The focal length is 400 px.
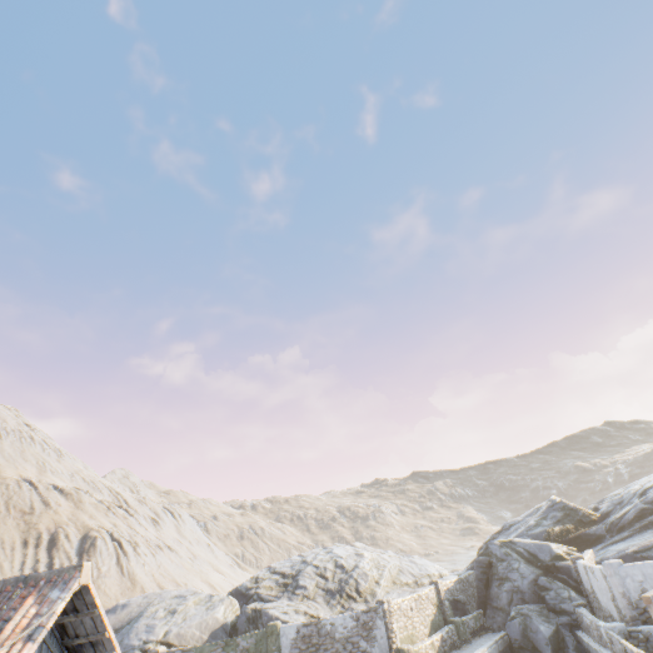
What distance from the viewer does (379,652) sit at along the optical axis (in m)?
20.8

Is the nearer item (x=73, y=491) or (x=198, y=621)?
(x=198, y=621)

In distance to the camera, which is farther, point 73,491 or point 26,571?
point 73,491

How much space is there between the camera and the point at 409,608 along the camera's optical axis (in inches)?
910

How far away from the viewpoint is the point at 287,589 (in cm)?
2936

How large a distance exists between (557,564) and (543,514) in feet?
26.1

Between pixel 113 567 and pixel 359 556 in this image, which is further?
pixel 113 567

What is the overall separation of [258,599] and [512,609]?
1682cm

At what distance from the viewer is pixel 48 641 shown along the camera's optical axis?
23.8 feet

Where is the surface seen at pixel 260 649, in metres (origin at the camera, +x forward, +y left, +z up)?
(21.56, 3.26, -16.76)

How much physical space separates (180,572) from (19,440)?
40.8 metres

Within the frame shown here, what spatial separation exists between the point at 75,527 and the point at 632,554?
58.7 metres

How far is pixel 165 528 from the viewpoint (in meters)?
79.1

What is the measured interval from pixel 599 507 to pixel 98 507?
63.0 metres

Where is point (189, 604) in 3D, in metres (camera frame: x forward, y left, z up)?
(27.13, 8.67, -17.98)

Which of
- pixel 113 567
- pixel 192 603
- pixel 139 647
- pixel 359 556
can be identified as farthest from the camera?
pixel 113 567

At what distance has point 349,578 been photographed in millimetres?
29782

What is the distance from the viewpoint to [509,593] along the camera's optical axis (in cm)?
2446

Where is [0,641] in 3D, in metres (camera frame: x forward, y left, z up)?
(6.16, 4.58, -4.46)

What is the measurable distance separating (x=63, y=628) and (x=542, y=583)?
26408 mm

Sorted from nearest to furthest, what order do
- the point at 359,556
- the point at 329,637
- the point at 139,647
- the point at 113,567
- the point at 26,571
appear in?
the point at 329,637
the point at 139,647
the point at 359,556
the point at 26,571
the point at 113,567

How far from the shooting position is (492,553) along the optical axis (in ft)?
90.7

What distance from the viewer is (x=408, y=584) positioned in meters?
31.5
